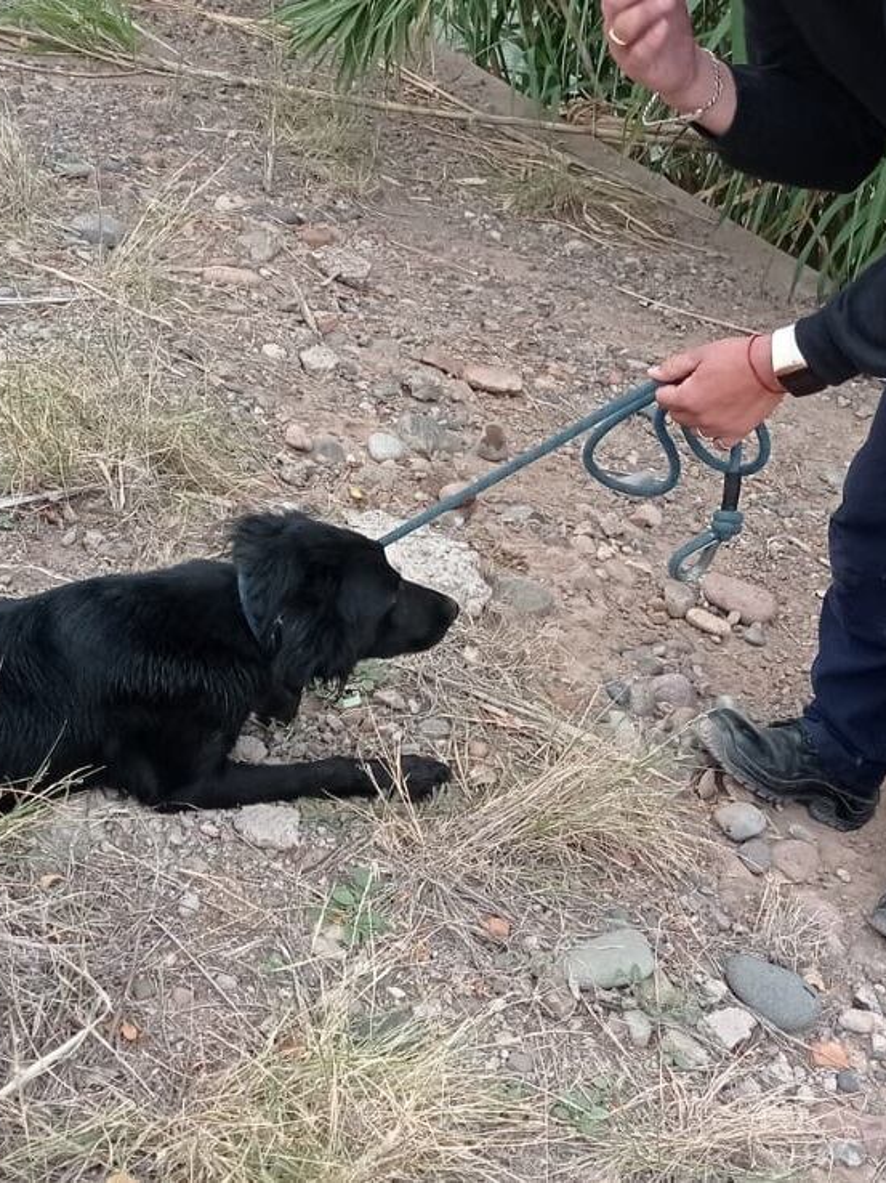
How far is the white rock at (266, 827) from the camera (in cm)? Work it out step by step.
Edges: (233, 826), (300, 826)
Actual size ≈ 11.1 cm
Size in pixels = 300 − 233 = 67 px
Focal length ≈ 1570 px
Depth = focal length × actual size ÷ size in pixels = 1570 × 11.1 ÷ 67 = 260.1 cm
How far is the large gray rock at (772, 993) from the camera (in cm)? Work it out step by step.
Edges: (724, 959), (818, 1023)
Actual size ≈ 18.0 cm
Size in pixels = √((818 − 724)² + (1023 − 959)²) = 114 px
Depth = focal length × actual size ÷ size in pixels = 1570 × 18.0 ÷ 114 = 247.9 cm
